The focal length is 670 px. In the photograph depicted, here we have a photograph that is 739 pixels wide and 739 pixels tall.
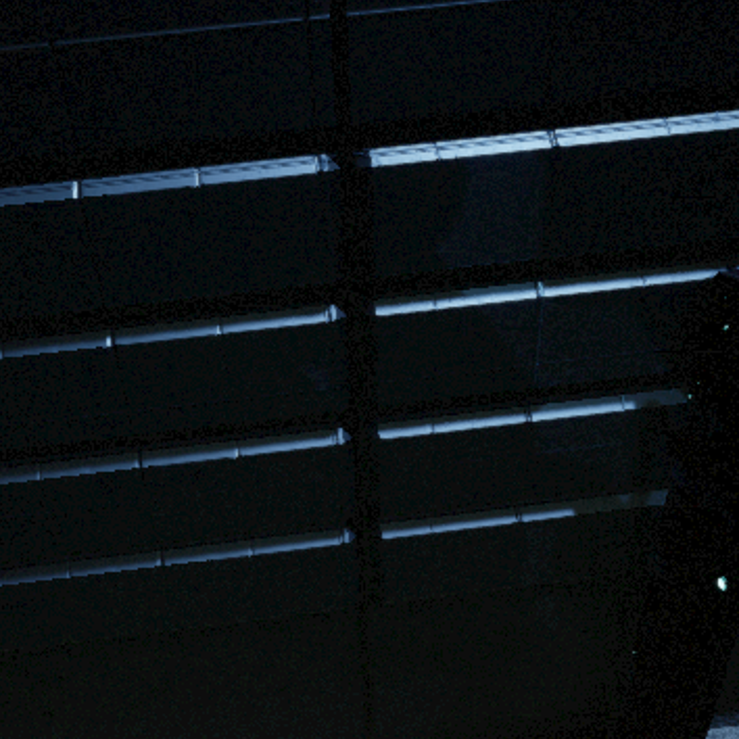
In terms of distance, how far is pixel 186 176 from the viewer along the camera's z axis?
4.31 metres

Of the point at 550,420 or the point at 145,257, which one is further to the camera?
the point at 550,420

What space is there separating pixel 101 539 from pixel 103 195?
8.40 feet

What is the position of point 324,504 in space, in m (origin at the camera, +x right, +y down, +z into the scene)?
(-0.37, 1.09, 5.23)

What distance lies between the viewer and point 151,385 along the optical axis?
4.63 m

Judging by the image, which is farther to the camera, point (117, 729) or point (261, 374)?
point (117, 729)

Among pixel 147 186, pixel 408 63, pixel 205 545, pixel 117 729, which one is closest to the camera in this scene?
pixel 147 186

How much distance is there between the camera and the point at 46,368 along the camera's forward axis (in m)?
4.44

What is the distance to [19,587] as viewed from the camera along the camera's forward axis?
194 inches

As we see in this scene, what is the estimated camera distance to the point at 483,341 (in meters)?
5.02

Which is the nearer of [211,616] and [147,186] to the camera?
[147,186]

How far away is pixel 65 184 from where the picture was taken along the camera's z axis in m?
4.19

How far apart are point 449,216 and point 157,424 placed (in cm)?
246

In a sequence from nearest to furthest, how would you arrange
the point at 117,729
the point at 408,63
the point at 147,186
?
the point at 147,186 → the point at 408,63 → the point at 117,729

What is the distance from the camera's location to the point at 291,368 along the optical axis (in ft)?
15.8

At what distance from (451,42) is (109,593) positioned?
183 inches

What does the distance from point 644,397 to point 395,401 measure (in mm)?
1977

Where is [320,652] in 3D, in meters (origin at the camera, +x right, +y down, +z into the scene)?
(-0.47, 2.70, 6.01)

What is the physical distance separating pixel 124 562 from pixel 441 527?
104 inches

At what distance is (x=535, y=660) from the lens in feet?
21.4

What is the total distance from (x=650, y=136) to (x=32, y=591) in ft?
18.1

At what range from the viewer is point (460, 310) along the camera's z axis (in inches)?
193

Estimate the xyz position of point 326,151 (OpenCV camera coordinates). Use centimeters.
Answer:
(-32, -142, 478)
